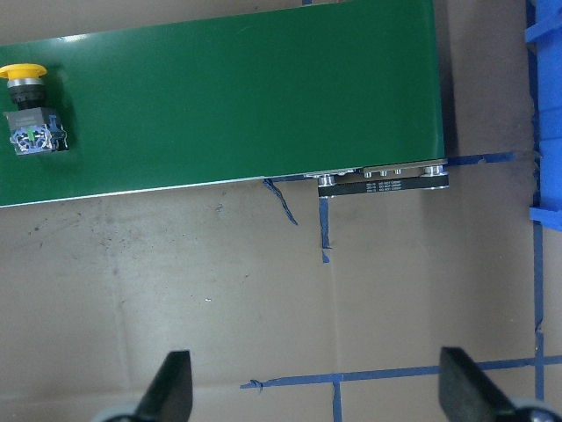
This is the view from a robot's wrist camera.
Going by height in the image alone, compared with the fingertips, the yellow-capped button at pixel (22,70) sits higher.
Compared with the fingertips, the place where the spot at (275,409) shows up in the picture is lower.
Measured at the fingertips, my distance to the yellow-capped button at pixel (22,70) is 369 millimeters.
